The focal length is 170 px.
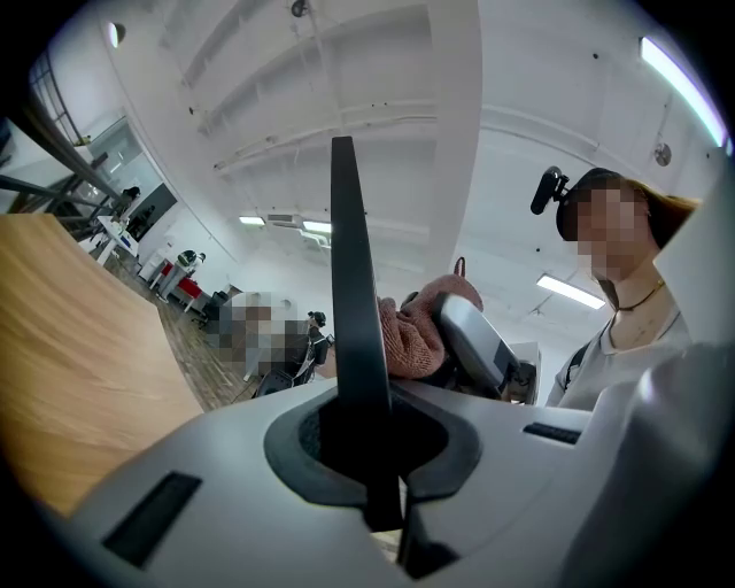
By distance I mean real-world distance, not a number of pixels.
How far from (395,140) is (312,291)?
347.9 centimetres

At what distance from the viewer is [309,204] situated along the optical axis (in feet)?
11.209

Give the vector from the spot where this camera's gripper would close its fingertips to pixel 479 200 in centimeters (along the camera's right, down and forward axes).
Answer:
(152.1, -129.8, 183.5)

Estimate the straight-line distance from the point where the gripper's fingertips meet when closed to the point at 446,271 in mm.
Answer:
1607

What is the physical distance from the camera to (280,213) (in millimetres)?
4050

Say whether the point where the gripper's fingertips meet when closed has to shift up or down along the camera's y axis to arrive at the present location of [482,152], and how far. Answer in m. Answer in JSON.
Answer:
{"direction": "up", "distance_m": 1.677}

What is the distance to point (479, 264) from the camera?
2.751 metres

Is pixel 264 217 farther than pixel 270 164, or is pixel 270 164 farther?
pixel 264 217

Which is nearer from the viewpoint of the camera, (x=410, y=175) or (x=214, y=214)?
(x=410, y=175)

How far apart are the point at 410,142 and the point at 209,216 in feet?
18.294

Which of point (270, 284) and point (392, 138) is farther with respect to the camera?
point (270, 284)

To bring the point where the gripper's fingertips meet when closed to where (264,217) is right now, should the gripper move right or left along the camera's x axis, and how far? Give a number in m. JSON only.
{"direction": "left", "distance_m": 2.437}

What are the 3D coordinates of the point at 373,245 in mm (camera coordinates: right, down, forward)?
(169, -1003, 3601)

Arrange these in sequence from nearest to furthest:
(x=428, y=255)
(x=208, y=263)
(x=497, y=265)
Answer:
(x=428, y=255) → (x=497, y=265) → (x=208, y=263)

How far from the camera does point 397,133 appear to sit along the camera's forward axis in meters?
1.707

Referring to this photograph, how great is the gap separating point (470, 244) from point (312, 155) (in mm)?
2984

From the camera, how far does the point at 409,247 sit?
127.55 inches

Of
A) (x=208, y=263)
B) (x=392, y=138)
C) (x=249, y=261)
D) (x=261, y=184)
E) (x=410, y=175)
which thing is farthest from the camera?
(x=249, y=261)

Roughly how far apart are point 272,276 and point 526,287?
19.598ft

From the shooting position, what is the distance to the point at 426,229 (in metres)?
2.748

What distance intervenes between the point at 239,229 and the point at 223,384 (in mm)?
4726

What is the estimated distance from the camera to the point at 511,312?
9.838 feet

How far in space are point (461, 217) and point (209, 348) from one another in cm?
455.7

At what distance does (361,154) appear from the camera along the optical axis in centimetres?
212.9

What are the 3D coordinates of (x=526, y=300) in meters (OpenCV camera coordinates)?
(3.153, 0.152, 2.710)

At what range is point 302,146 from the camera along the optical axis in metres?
2.303

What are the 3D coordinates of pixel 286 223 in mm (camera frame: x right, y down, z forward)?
(-1550, -1359, 3115)
